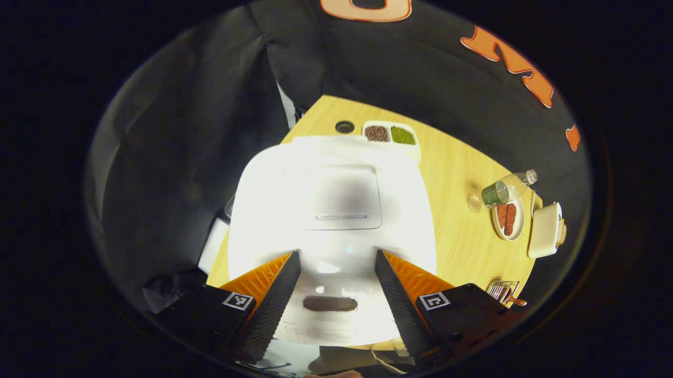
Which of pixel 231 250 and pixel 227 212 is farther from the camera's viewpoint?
pixel 227 212

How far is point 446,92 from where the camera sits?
349 millimetres

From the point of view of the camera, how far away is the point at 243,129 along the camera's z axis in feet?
2.11

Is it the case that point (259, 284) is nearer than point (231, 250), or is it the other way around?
point (259, 284)

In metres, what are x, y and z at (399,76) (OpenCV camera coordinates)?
(0.200, -0.425, 0.391)

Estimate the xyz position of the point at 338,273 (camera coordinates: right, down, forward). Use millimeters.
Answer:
(2, 88, 144)

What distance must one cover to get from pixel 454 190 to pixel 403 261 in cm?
36.0

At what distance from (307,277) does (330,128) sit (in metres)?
0.43

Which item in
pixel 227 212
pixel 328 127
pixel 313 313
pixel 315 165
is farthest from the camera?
pixel 227 212

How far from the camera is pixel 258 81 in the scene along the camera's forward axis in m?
0.53

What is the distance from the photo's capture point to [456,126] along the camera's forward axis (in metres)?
0.45

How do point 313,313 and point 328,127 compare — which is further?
point 328,127

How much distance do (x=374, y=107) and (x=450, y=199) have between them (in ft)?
1.31

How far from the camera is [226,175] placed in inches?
27.46

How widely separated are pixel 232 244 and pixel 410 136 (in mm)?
478

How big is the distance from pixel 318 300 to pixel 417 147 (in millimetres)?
438

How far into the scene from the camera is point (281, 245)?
0.15m

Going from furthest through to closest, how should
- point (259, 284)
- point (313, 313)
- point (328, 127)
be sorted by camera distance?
1. point (328, 127)
2. point (313, 313)
3. point (259, 284)

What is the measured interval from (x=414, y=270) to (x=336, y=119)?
47.7cm

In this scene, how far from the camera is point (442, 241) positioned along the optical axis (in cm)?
32.4

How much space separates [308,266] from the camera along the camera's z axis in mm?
146

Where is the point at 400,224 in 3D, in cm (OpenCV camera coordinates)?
(6.6, 3.8, 16.3)

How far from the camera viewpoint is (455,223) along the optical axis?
1.111 feet
